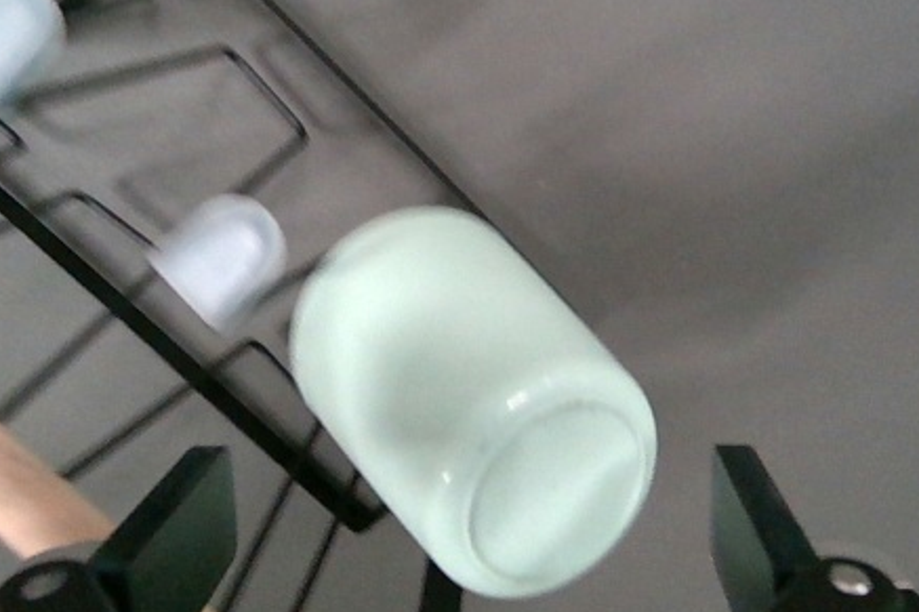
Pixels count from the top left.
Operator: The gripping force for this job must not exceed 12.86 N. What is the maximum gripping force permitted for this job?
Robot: 12.86 N
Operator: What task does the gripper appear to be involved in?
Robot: The gripper appears to be handling a cup at a wire rack.
Operator: Give me the longest visible dimension of the pale green cup at (x=474, y=406). No need to be exact. Spell it out.
Robot: nine centimetres
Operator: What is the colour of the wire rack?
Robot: The wire rack is black.
Operator: For the pale green cup at (x=474, y=406) and the black cup holder at (x=59, y=245), which is farther from the camera?
Robot: the black cup holder
Operator: How much is the width of the pale green cup at (x=474, y=406)? No need to be exact. Spell it out.
Robot: six centimetres
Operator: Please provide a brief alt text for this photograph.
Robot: A gripper's view of a pale cup on a black wire rack, set against a grey surface.
